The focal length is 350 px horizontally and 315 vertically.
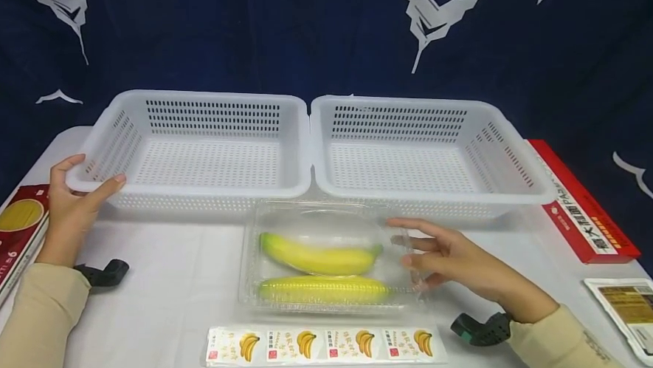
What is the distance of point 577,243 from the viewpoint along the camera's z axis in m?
0.591

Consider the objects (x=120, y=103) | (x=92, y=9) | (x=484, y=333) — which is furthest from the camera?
(x=120, y=103)

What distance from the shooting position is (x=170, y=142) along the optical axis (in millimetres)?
656

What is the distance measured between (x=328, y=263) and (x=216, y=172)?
275 millimetres

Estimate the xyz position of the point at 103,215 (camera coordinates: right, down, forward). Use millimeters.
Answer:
(-350, 55, 517)

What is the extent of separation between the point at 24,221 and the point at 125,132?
220mm

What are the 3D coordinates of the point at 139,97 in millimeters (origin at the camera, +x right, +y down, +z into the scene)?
(-346, -177, 607)

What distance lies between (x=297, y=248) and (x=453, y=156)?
396 millimetres

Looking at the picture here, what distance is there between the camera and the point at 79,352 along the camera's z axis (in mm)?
393

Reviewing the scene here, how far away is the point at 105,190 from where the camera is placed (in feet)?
1.411

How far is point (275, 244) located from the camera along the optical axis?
1.690 feet

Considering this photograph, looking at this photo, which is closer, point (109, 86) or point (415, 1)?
point (415, 1)

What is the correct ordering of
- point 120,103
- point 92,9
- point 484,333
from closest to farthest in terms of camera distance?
point 484,333
point 92,9
point 120,103

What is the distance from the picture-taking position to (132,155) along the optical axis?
0.603 m

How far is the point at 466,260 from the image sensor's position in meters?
0.415

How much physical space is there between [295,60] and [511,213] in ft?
1.508

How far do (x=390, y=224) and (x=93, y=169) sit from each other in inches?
17.46

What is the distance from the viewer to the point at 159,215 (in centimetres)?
53.6

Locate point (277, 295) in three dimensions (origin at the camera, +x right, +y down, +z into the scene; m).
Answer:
(-0.057, 0.141, 0.406)

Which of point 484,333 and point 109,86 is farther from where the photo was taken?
point 109,86

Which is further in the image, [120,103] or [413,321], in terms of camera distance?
[120,103]

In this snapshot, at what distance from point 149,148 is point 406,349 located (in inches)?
21.92

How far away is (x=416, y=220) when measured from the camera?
464 mm
